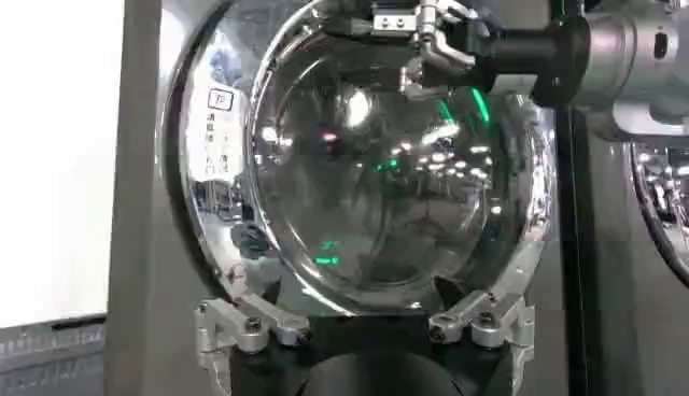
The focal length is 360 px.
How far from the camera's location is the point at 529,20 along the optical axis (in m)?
0.600

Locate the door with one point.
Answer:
(398,161)
